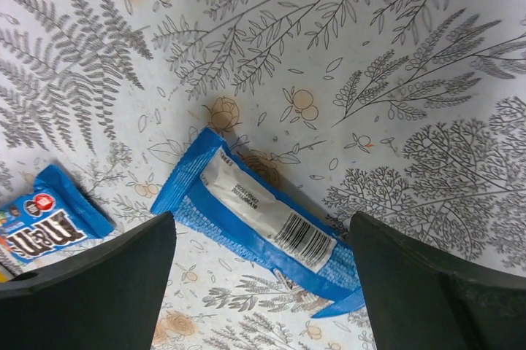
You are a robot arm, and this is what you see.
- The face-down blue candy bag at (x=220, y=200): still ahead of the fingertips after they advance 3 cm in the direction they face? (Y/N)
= N
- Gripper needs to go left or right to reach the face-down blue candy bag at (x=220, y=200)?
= left
